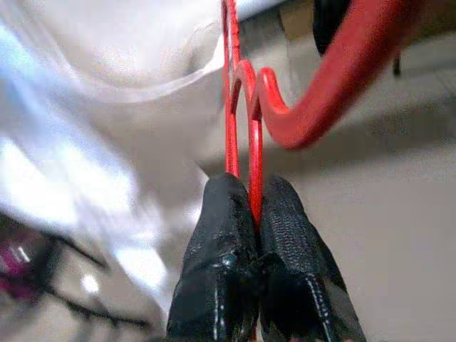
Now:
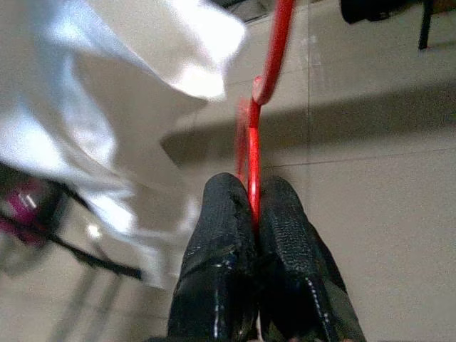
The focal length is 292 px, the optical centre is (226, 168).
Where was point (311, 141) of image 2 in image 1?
[302, 170]
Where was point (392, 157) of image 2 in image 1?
[383, 179]
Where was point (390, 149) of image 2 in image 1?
[379, 171]
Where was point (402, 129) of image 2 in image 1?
[389, 152]
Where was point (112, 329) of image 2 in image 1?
out of view
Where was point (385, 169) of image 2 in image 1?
[377, 191]
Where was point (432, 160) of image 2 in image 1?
[422, 179]
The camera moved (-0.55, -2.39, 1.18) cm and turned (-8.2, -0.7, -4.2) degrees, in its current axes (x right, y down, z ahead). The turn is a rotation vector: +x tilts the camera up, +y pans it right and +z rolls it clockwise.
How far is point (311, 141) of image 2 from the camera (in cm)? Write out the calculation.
Match in image 1: (302, 170)
Lens distortion: small
With the camera's turn undone = (302, 170) rotated by (8.2, 0.7, 4.2) degrees = (308, 134)
Shift in y = 134 - 141 = -7 px, too small to triangulate
Depth ≈ 102.7 cm
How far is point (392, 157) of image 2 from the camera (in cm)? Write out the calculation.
Match in image 1: (383, 179)
Lens distortion: small
With the camera's turn undone = (383, 179) rotated by (8.2, 0.7, 4.2) degrees = (388, 149)
Shift in y = 149 - 157 = -8 px, too small to triangulate
Depth ≈ 89.4 cm
